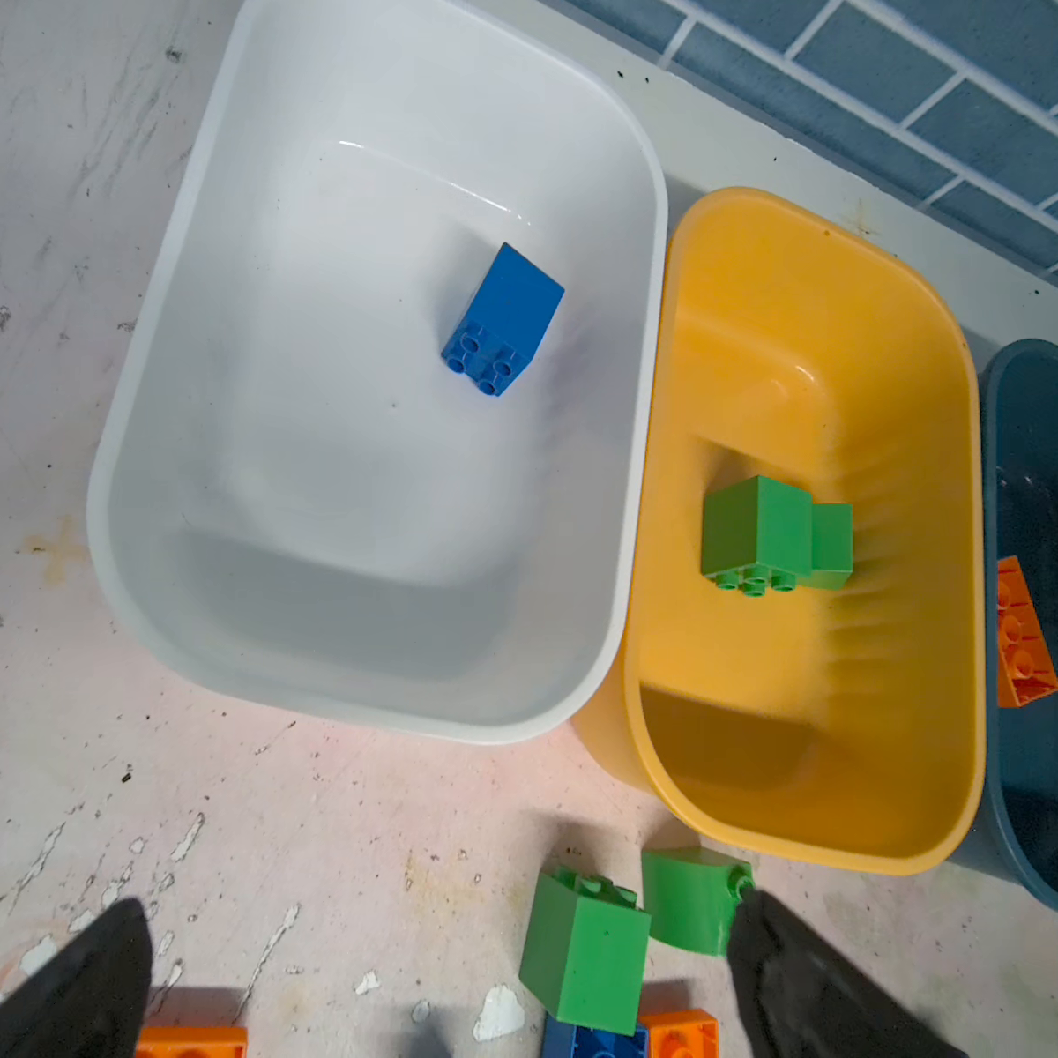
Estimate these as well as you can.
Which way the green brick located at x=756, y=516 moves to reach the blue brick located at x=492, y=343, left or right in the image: left.
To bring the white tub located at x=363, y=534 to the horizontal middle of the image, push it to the right.
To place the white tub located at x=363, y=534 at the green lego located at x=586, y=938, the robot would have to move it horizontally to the right in the image.
